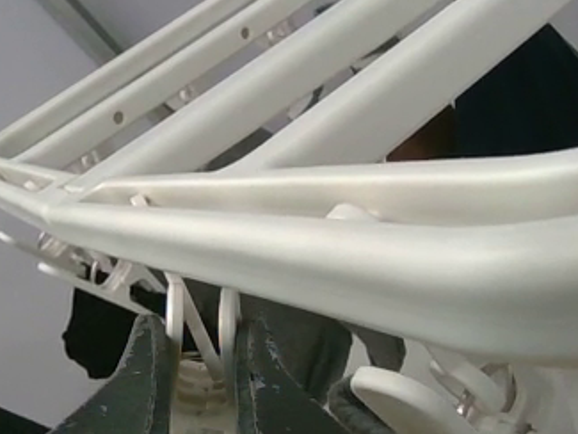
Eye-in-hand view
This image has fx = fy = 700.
the spot at (219, 104) vs the spot at (353, 148) nearer: The spot at (353, 148)
distance between the spot at (219, 104) and the spot at (328, 66): 4 cm
viewer distance to the spot at (144, 431): 8 cm
the spot at (271, 345) range from camera: 12 cm
estimated 3D distance, the spot at (539, 340) to the spot at (353, 148): 10 cm
distance from camera to the spot at (328, 66): 23 cm
camera range to the spot at (539, 340): 8 cm
the spot at (271, 345) to the spot at (144, 431) dist: 4 cm
